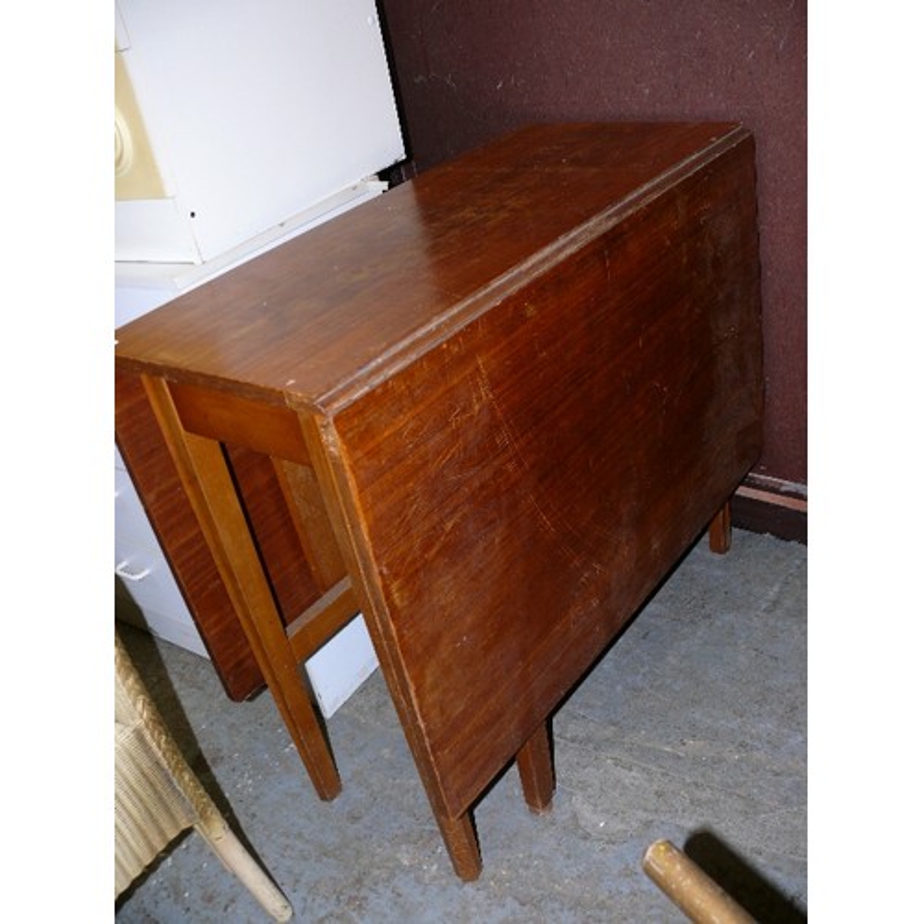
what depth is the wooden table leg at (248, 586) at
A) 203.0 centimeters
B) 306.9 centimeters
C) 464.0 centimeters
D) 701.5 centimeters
A) 203.0 centimeters

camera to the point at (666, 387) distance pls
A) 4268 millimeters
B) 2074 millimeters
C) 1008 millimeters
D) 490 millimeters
B) 2074 millimeters

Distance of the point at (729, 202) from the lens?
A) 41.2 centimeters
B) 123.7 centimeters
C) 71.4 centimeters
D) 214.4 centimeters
D) 214.4 centimeters

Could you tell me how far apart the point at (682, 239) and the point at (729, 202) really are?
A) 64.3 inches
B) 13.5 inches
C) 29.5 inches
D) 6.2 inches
D) 6.2 inches

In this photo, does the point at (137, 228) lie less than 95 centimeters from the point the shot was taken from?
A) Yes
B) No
B) No

